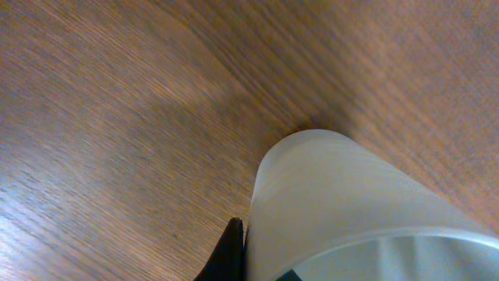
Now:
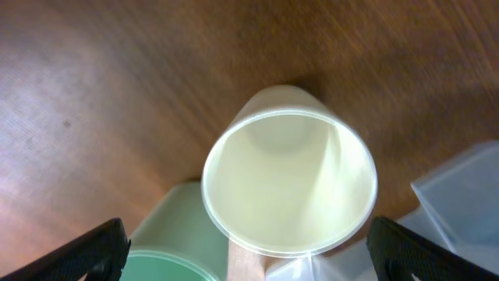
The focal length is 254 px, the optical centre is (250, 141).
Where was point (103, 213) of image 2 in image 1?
out of view
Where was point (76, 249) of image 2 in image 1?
on the gripper
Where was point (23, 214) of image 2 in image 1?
out of view
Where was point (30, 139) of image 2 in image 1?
out of view
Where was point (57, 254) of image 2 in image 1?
on the gripper
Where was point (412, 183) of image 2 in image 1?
out of view
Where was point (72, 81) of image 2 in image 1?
out of view
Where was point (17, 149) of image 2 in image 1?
out of view
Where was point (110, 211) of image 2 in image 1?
out of view
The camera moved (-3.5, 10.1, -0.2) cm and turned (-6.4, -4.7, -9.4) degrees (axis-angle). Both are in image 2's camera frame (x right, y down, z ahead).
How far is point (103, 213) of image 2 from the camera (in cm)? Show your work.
In image 1: out of view, so can't triangulate
Estimated depth ≈ 24.4 cm
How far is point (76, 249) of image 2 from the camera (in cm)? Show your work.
In image 1: it moves with the camera, so can't triangulate
Estimated depth ≈ 6.9 cm
